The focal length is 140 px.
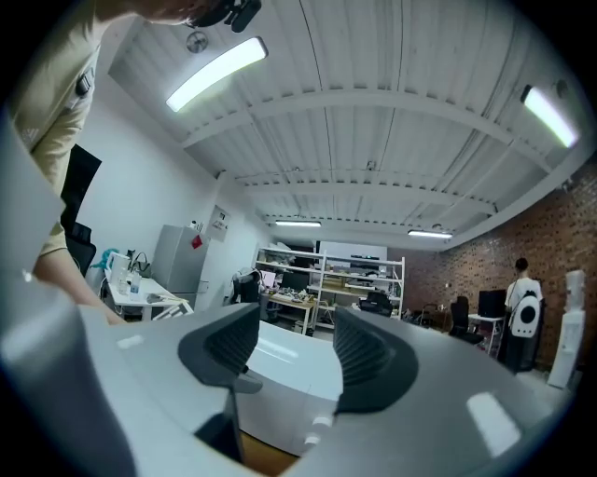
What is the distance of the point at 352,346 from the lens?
0.212 feet
